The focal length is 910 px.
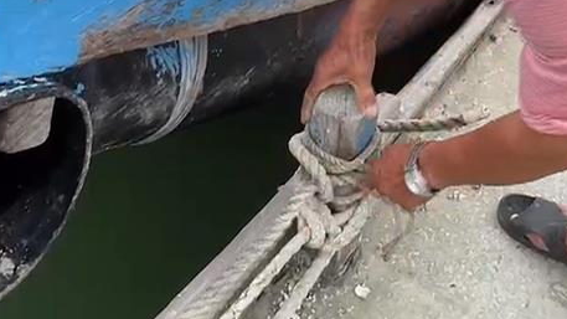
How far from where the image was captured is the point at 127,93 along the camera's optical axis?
2.10 meters

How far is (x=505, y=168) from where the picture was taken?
147 cm

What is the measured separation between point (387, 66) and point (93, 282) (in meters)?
1.37

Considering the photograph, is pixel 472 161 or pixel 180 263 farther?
pixel 180 263

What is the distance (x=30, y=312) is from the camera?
10.1 ft

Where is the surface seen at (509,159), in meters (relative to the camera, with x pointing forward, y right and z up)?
(1.44, 0.36, 0.00)

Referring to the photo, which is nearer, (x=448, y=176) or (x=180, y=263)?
(x=448, y=176)

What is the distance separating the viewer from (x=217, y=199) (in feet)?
11.1

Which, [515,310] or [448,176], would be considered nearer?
[448,176]

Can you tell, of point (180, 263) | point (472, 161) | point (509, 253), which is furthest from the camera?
point (180, 263)

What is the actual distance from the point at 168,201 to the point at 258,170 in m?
0.35

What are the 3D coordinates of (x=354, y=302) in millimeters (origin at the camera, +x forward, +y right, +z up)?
(2140, 167, -333)

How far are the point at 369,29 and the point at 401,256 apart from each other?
0.75m

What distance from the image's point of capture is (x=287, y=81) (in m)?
2.67

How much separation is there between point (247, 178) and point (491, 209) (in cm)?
126

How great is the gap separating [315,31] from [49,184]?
980mm

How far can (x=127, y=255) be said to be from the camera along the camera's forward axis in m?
3.22

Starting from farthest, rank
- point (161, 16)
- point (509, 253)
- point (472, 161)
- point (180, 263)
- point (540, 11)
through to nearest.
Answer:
point (180, 263) → point (509, 253) → point (161, 16) → point (472, 161) → point (540, 11)

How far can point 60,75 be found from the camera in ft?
6.18

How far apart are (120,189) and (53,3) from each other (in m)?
1.76

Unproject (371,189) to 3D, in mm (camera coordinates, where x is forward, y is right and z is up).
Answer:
(1912, 186, -63)

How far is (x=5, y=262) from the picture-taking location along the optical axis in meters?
1.93

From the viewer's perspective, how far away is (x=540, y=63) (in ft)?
3.71
